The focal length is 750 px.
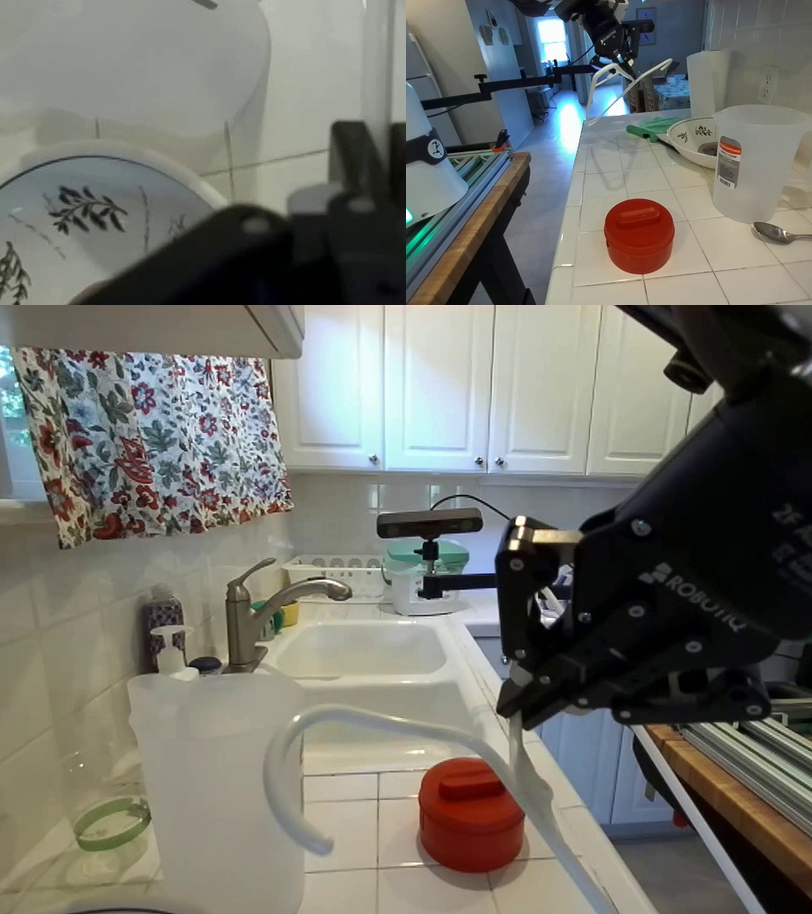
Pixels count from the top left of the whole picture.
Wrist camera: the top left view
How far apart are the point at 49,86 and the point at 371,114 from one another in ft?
0.790

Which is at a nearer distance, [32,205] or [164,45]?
[164,45]

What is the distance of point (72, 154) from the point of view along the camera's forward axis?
0.501m

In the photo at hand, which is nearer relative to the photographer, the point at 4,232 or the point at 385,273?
the point at 385,273

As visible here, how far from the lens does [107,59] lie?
1.287 ft

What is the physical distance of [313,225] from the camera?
131mm

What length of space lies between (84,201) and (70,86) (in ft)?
0.490

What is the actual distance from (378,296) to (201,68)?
1.198 feet

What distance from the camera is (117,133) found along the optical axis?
57.2 centimetres

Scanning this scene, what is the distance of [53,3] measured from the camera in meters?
0.343

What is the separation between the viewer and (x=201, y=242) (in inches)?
4.62

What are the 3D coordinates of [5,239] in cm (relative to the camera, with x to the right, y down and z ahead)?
(-14.1, 6.2, 55.6)

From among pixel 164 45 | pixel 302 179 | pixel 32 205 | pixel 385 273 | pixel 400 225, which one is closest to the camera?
pixel 385 273

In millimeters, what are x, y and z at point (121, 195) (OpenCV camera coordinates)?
(-54, 28, 508)

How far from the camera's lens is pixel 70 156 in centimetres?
50.3

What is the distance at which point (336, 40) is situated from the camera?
48.2 cm

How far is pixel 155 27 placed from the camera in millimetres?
400

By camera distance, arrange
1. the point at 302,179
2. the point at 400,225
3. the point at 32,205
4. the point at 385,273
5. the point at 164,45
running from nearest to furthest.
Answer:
1. the point at 385,273
2. the point at 400,225
3. the point at 164,45
4. the point at 302,179
5. the point at 32,205

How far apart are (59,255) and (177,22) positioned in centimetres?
22.0

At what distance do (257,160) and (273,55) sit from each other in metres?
0.072

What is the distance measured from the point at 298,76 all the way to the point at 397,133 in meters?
0.335

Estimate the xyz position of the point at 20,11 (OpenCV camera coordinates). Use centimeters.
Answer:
(-8.6, -6.7, 35.7)
